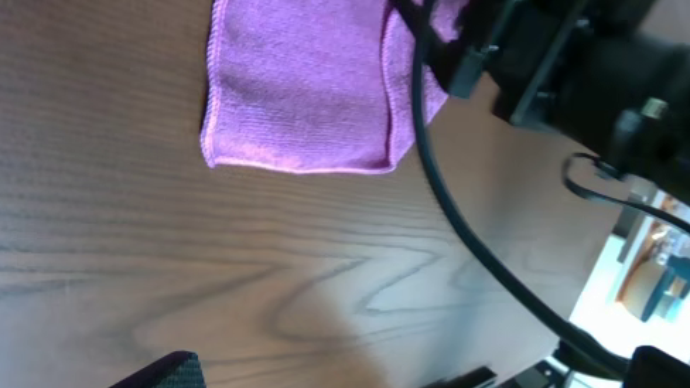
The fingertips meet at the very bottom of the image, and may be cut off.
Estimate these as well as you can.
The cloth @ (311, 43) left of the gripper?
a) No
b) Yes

b) Yes

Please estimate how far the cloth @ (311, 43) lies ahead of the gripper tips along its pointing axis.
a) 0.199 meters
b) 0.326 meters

a) 0.199 meters

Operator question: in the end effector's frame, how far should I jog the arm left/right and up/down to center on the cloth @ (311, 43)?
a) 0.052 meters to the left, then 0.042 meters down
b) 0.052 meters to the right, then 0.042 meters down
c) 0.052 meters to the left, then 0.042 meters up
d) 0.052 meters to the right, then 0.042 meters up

c) 0.052 meters to the left, then 0.042 meters up

